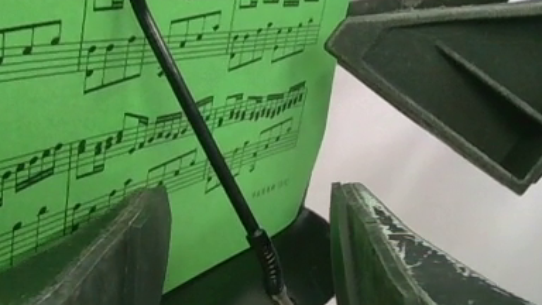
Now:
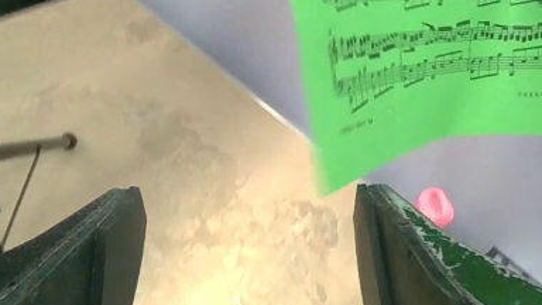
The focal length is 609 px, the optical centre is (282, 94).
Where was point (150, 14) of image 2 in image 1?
hidden
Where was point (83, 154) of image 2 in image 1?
out of view
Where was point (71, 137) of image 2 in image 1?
out of view
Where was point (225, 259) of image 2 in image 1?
out of view
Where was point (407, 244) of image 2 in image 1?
on the gripper
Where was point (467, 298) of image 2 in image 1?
on the gripper
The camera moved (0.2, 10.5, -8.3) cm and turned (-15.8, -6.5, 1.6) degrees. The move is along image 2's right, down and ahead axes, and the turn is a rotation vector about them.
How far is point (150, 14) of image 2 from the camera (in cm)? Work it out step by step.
In image 1: hidden, so can't triangulate
Estimated depth ≈ 88.3 cm
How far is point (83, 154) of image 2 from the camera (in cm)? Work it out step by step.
In image 1: out of view, so can't triangulate
Estimated depth ≈ 68.5 cm
